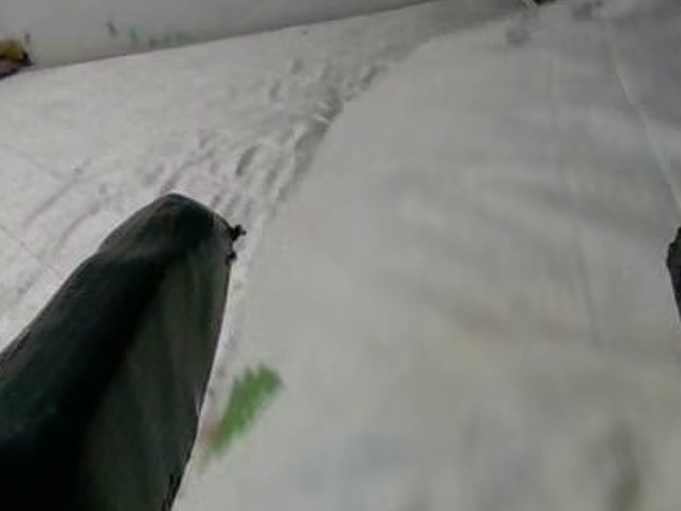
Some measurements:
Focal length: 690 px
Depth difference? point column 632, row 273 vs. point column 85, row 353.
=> Roughly 5.5 in
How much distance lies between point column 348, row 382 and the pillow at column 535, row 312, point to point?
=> Roughly 2.6 in
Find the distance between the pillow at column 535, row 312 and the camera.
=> Roughly 8.2 in
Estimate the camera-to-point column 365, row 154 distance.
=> Roughly 14.0 in
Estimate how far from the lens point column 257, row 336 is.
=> Roughly 11.9 in
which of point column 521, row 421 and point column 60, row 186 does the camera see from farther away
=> Point column 60, row 186
